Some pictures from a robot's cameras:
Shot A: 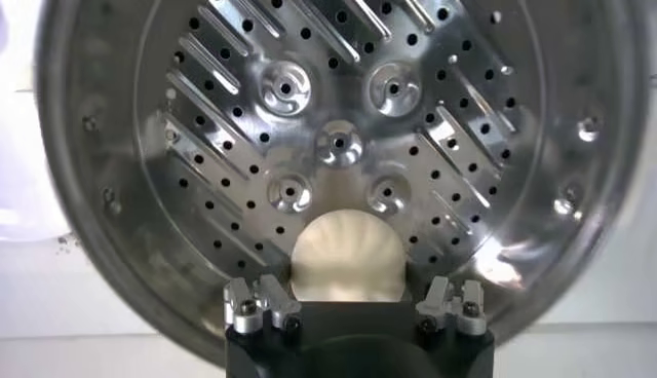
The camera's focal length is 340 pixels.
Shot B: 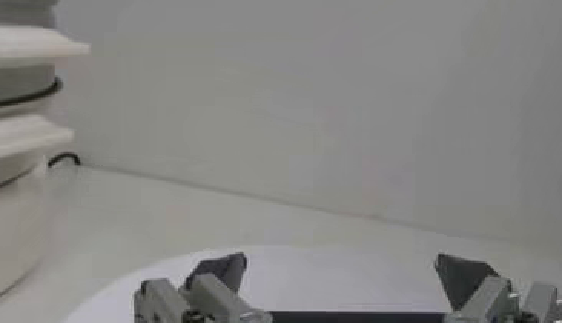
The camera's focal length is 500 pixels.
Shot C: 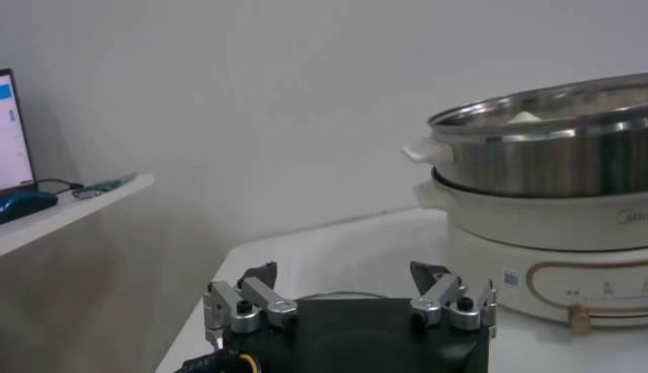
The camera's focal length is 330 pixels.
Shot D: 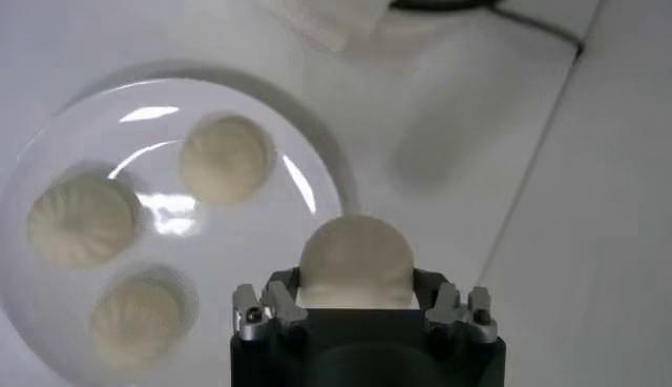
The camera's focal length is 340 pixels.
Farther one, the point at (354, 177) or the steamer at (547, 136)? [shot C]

the point at (354, 177)

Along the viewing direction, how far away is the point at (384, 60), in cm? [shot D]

That's 38.6 cm.

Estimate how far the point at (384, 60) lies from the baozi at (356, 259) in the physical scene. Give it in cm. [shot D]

My estimate is 25.7 cm.

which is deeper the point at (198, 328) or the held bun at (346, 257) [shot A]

The held bun at (346, 257) sits farther back.

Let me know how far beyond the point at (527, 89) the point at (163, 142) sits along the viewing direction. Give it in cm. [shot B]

Something like 12.3 cm.

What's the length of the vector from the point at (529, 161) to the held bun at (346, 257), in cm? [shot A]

roughly 14.6 cm

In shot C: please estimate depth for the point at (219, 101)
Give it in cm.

69.9 cm from the camera.

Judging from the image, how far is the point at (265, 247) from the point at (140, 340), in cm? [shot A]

~34.3 cm

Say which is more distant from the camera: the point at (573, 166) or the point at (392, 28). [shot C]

The point at (392, 28) is the more distant one.

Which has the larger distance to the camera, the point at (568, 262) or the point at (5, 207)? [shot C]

I'd go with the point at (5, 207).

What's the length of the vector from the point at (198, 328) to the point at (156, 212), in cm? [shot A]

They're about 8.8 cm apart.

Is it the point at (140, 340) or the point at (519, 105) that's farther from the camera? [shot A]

The point at (140, 340) is further.

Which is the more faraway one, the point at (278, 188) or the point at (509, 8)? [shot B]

The point at (278, 188) is more distant.

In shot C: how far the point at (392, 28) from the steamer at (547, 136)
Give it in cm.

Around 46.0 cm.

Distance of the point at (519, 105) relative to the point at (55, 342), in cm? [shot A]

They're about 63.8 cm apart.

